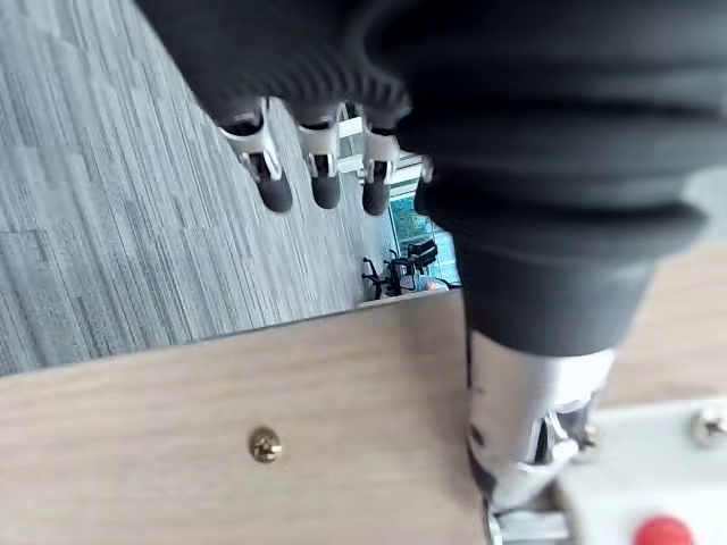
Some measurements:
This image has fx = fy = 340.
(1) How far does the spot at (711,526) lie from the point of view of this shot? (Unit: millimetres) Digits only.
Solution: 94
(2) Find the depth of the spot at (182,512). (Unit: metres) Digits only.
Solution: 0.126
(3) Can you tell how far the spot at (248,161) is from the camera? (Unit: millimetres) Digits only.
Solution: 97
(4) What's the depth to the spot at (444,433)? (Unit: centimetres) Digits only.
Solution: 11.5
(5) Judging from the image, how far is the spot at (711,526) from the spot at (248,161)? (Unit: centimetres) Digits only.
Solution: 16.6
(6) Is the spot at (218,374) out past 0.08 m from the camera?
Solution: Yep.
